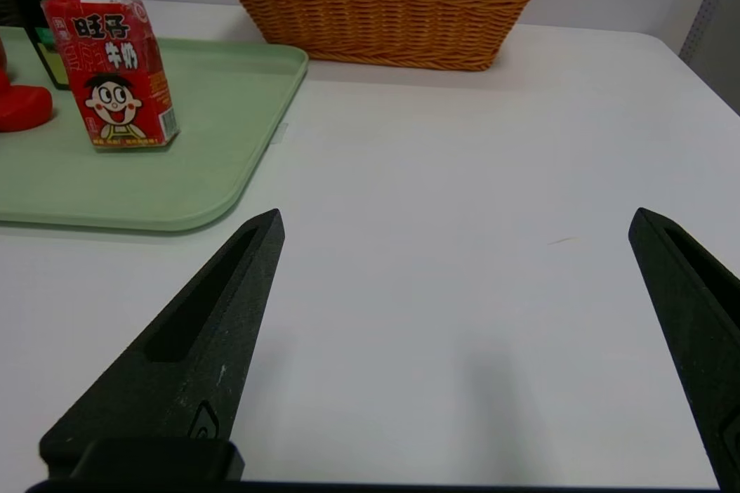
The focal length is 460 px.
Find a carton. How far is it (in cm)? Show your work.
Position in the image: (114, 69)
Endpoints: (70, 85), (160, 53)
Span in pixels = √((160 - 70)² + (85 - 53)²) = 96 px
Real span ≈ 5.8 cm
Distance = focal length × real span / span in pixels = 460 × 5.8 / 96 = 27.8 cm
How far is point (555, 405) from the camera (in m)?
0.196
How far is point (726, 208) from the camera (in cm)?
30.6
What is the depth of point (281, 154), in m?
0.325
